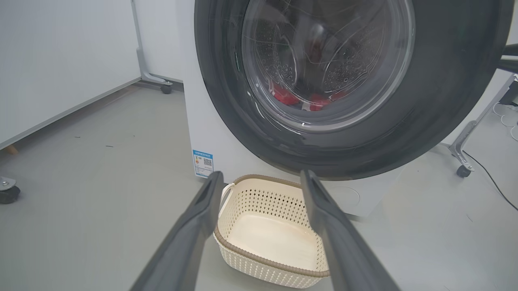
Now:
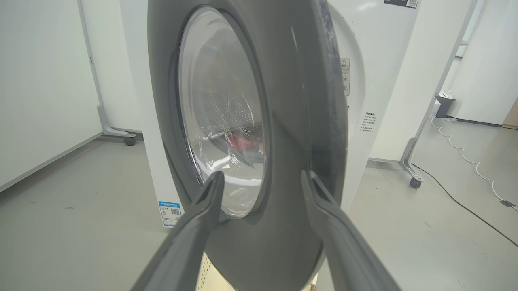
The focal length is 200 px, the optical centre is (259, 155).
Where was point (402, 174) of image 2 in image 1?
[450, 160]
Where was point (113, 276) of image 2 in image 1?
[147, 213]
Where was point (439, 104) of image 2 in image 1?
[508, 89]
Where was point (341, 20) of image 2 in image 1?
out of view
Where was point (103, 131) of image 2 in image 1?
[142, 76]
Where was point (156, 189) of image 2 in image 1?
[192, 138]
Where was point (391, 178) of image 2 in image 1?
[437, 163]
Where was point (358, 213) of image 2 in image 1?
[393, 192]
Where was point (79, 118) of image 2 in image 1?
[119, 60]
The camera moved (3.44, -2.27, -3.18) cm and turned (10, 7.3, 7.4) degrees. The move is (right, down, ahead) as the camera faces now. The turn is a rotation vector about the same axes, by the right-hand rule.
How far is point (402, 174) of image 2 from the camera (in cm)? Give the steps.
Same point in image 1: (450, 160)
Lens distortion: too large to triangulate
Depth by eye ≈ 116.5 cm
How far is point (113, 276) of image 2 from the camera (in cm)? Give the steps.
Same point in image 1: (147, 213)
Lens distortion: too large to triangulate
Depth by eye ≈ 50.2 cm
